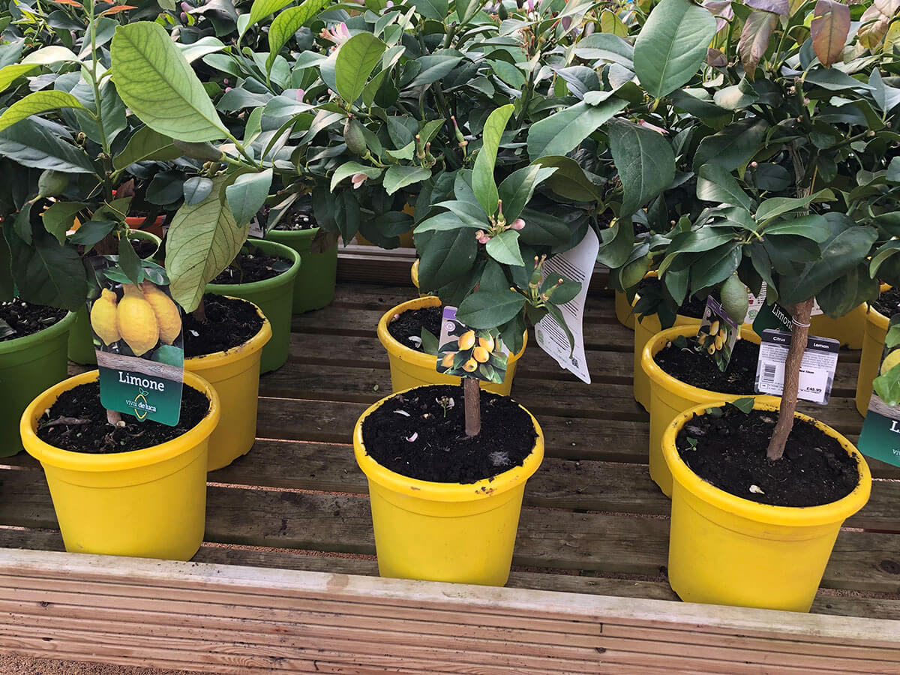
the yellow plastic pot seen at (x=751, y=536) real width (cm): 20.4
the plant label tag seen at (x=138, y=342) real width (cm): 9.0
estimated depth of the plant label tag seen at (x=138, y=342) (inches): 39.9
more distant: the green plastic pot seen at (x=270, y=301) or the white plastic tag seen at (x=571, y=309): green plastic pot
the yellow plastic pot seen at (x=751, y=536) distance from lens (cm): 98.8
